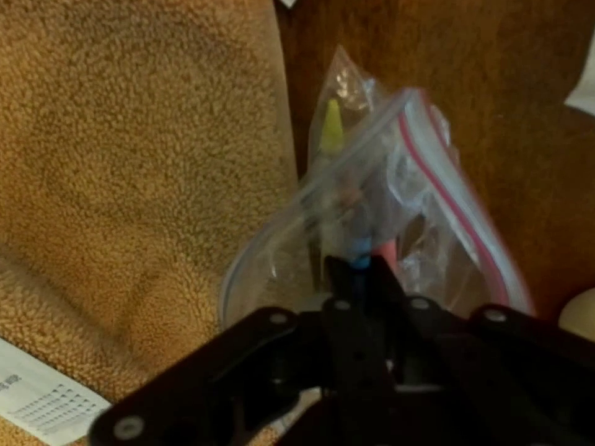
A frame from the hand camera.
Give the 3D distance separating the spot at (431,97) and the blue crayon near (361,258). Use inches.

Approx. 2.6 in

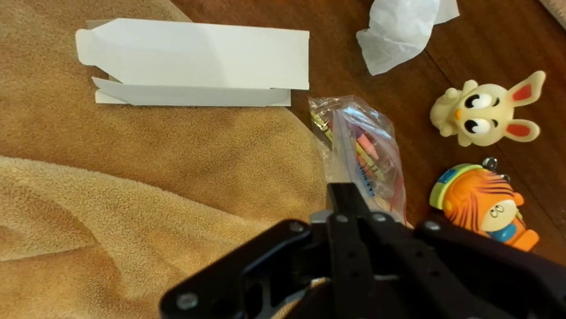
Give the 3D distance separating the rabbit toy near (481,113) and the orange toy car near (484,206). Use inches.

Approx. 4.9 in

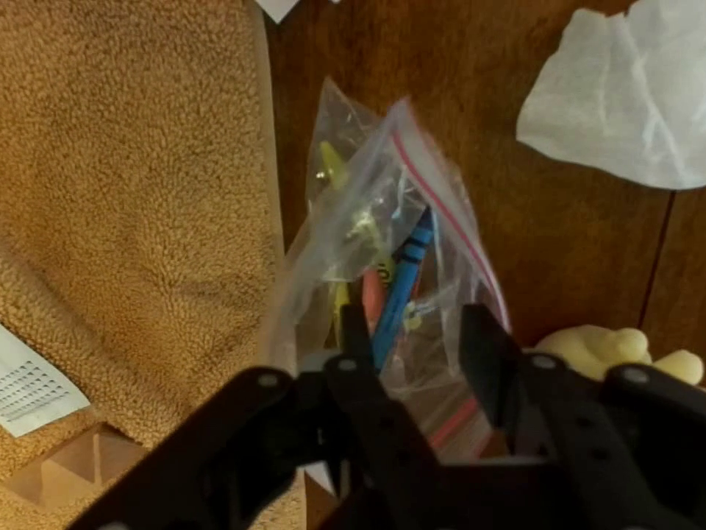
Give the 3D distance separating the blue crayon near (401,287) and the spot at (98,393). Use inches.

Approx. 5.2 in

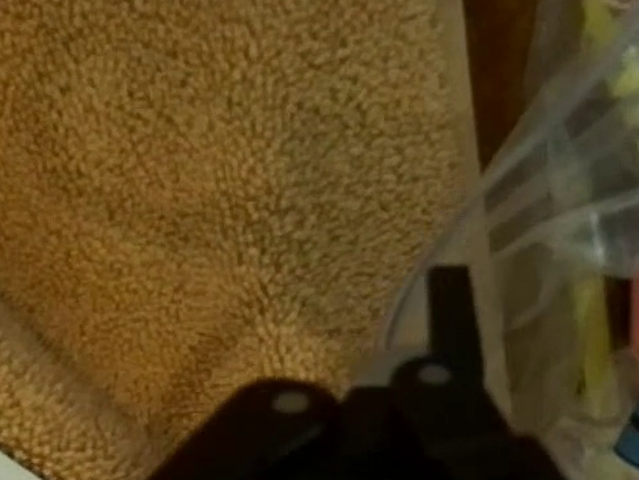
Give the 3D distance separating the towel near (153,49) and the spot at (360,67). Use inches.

Approx. 1.6 in

